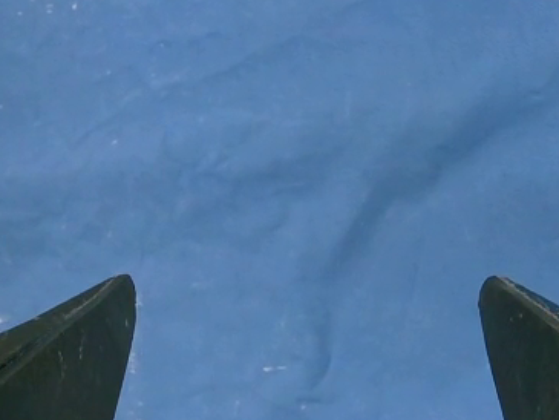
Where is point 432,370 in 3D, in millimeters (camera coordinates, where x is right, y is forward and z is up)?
(85, 327, -88)

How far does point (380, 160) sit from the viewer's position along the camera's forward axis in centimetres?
30.6

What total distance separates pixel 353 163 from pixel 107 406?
206 millimetres

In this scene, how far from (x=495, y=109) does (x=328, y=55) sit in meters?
0.09

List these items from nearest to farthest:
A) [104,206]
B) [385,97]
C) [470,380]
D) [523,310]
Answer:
1. [523,310]
2. [385,97]
3. [470,380]
4. [104,206]

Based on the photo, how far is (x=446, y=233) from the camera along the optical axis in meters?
0.31

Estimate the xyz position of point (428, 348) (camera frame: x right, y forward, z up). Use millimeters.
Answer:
(82, 325, -76)

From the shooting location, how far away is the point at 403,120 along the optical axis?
298mm

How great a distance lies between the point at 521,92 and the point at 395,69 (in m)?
0.06

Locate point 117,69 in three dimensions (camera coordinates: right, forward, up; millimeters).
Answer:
(-87, 331, 75)

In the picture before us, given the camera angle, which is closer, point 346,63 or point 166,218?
point 346,63

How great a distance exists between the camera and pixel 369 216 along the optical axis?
1.033 feet

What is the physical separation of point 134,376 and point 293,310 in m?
0.12

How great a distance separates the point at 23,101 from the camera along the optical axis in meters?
0.35

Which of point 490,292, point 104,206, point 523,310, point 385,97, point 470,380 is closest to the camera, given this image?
point 523,310

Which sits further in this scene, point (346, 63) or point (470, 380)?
point (470, 380)

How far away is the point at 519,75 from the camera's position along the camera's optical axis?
28.0 cm

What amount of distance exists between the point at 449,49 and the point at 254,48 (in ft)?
0.32

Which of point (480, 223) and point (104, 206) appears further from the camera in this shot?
point (104, 206)

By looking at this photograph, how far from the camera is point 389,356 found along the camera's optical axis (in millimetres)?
332

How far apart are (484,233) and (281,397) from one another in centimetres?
15.2

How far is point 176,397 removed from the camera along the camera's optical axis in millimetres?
372

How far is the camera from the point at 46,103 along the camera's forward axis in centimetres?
34.6
